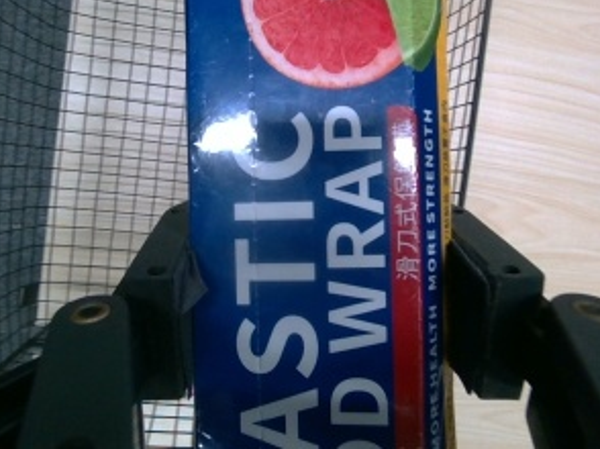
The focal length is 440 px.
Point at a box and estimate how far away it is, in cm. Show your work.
Pixel: (311, 225)
Edges: (191, 205), (440, 202)
Span in the image = √((440 − 191)² + (205 − 202)²) = 249 px
Physical span ≈ 4.5 cm
Depth = focal length × physical span ÷ span in the image = 440 × 4.5 ÷ 249 = 8.0 cm
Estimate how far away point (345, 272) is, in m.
0.080
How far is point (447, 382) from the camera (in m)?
0.082
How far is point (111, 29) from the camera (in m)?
0.331
